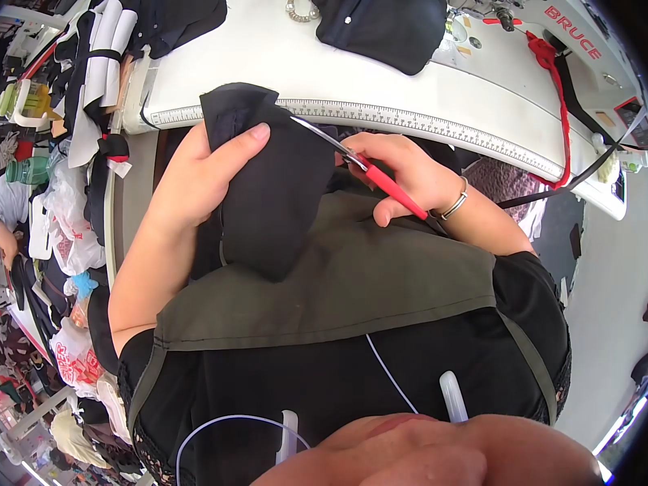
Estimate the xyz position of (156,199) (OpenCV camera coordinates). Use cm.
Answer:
(-12.9, -3.5, 16.1)

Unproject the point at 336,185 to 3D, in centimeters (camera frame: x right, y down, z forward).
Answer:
(2.3, -10.2, 43.9)

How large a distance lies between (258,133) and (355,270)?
13.7cm

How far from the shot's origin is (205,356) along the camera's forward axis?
0.591 feet

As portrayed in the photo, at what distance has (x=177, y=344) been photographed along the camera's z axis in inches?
6.99

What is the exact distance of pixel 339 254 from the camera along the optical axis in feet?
0.755

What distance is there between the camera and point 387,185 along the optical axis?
0.697ft

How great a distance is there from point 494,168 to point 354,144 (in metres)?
0.904

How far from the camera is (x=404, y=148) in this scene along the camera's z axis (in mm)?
214

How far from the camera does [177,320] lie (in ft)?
0.622

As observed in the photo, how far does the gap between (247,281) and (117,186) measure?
38.1 centimetres

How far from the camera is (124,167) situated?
13.47 inches

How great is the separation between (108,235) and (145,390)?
358 mm

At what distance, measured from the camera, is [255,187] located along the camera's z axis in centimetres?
18.8

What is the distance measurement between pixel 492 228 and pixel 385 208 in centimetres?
16.2

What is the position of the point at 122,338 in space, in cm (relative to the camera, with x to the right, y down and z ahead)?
(-25.2, 12.2, 22.1)

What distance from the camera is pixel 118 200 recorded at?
1.178ft
